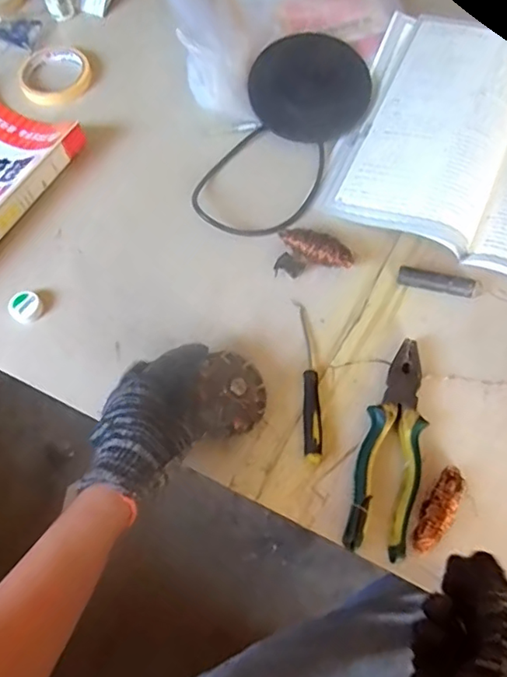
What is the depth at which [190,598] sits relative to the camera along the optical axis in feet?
2.768

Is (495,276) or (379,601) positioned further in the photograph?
(495,276)

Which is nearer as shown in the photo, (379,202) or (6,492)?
(379,202)

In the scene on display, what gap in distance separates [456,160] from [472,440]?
29.5 centimetres

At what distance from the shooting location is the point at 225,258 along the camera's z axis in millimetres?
593

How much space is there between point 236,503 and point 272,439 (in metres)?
0.433

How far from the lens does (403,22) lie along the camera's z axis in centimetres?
66.5

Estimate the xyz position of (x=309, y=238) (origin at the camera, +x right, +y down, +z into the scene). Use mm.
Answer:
(57, -102, 568)

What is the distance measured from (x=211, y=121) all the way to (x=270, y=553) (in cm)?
62.2

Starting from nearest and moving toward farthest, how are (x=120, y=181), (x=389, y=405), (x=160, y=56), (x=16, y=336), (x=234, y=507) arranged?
(x=389, y=405), (x=16, y=336), (x=120, y=181), (x=160, y=56), (x=234, y=507)

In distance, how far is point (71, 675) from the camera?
31.46 inches

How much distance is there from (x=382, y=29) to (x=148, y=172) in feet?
1.111

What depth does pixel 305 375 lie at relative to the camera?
527 mm

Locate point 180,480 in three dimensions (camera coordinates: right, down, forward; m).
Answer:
(-0.122, 0.235, 0.926)

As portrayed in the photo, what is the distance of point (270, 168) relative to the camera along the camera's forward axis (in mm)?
647

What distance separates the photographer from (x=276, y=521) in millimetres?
885

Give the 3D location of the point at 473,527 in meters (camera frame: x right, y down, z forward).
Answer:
(0.183, 0.157, 0.465)

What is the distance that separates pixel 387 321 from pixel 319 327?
0.223 ft

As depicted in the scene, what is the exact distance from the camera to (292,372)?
534mm

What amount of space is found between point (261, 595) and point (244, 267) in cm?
51.7

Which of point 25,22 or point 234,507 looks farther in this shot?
point 234,507

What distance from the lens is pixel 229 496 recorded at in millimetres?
909

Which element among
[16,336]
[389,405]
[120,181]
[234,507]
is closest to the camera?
[389,405]
